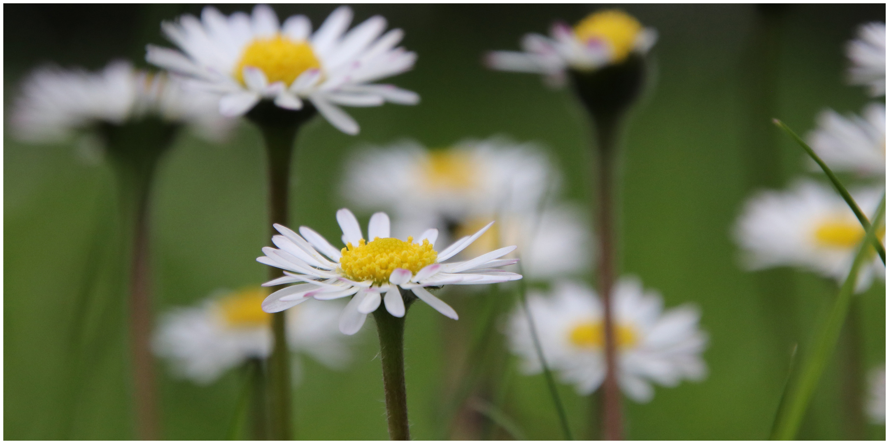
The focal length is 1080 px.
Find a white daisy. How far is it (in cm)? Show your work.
Position in the image: (287, 60)
Opposite edges: (148, 47), (410, 68)
Span in pixels = √((410 − 148)² + (68 − 47)²) = 263 px
Real span ≈ 2.6 cm
Distance from the camera = focal length × real span ÷ span in pixels = 1080 × 2.6 ÷ 263 = 10.7 cm
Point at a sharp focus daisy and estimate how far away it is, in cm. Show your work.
Position in the image: (373, 269)
Opposite edges: (258, 260), (519, 274)
Span in pixels = √((519 − 258)² + (274 − 260)²) = 261 px
Real span ≈ 1.9 cm
Distance from the camera = focal length × real span ÷ span in pixels = 1080 × 1.9 ÷ 261 = 7.9 cm
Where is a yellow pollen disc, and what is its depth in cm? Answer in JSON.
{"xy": [385, 258], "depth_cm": 8.0}
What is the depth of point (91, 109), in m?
0.14
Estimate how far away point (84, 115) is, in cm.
14.3
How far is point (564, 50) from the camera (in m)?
0.12
